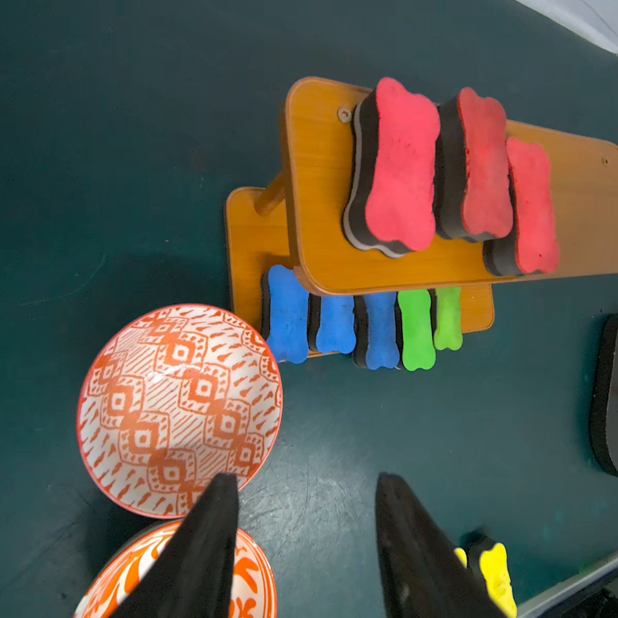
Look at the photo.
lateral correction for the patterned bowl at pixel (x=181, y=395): 3.5 inches left
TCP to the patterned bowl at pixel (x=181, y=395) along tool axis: 5.0 inches
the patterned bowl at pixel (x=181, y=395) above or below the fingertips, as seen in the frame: above
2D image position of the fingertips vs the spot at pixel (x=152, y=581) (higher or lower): higher
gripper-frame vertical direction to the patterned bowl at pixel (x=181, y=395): down
